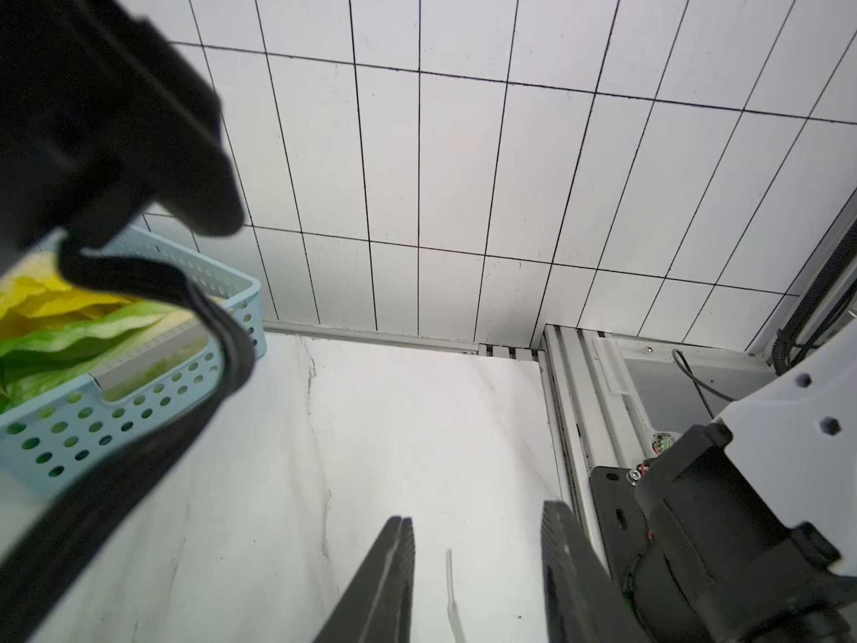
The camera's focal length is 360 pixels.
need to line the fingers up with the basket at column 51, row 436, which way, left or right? Left
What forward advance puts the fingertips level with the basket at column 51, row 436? 12.1 centimetres
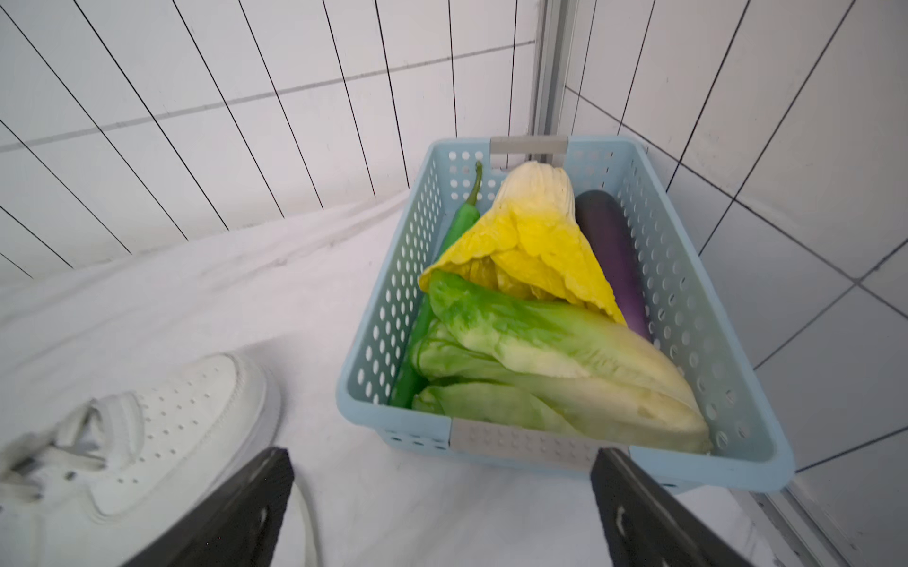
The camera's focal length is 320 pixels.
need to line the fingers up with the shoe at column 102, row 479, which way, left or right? Left
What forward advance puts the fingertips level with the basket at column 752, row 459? 3.3 centimetres
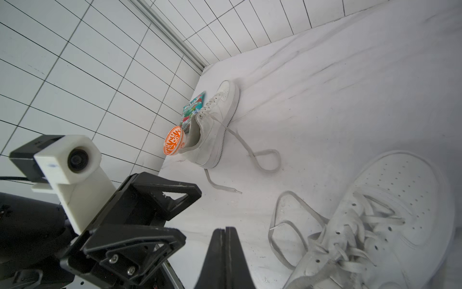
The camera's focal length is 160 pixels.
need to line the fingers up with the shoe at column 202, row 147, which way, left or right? Left
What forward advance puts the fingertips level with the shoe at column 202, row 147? 33.0 centimetres
